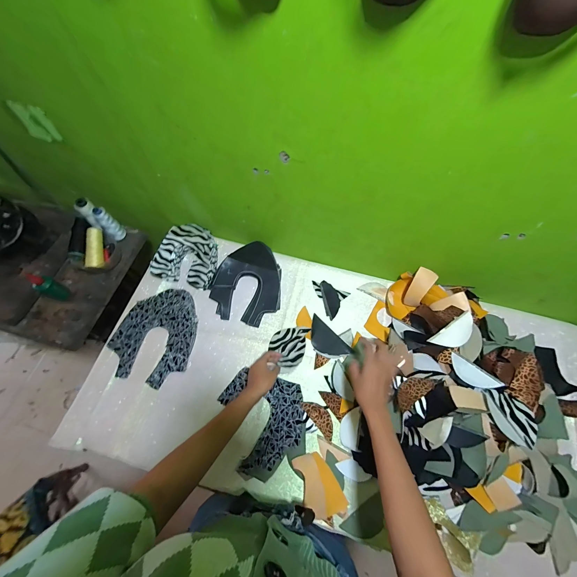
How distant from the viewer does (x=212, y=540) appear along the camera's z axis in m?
0.24

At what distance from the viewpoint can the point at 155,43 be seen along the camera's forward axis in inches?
14.91

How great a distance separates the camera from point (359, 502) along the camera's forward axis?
54.4cm

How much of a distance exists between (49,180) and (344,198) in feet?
2.97

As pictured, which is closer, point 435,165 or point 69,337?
point 435,165

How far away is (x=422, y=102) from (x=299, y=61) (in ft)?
0.57

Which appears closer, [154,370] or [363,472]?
[363,472]

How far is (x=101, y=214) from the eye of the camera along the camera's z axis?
714 mm

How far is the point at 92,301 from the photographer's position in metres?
0.71

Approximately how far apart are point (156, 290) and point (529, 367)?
915mm

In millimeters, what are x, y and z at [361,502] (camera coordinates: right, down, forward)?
(152, 445, 543)

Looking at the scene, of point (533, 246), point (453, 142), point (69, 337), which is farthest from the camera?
point (69, 337)

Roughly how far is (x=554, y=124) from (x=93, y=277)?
3.242 feet

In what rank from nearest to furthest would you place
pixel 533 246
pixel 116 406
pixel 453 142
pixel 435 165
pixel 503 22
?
pixel 503 22 < pixel 453 142 < pixel 435 165 < pixel 533 246 < pixel 116 406

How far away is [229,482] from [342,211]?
2.016 ft

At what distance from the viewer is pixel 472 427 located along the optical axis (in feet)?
1.66

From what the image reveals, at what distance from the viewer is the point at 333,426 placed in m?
0.60

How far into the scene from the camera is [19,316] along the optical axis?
0.67 meters

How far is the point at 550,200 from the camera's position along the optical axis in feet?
1.40

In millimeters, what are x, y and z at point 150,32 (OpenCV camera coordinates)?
(-194, -359, 368)

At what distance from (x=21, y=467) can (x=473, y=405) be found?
179.8 centimetres

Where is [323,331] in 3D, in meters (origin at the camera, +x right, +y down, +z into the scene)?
(0.091, 0.113, 0.683)

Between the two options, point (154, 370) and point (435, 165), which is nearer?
point (435, 165)
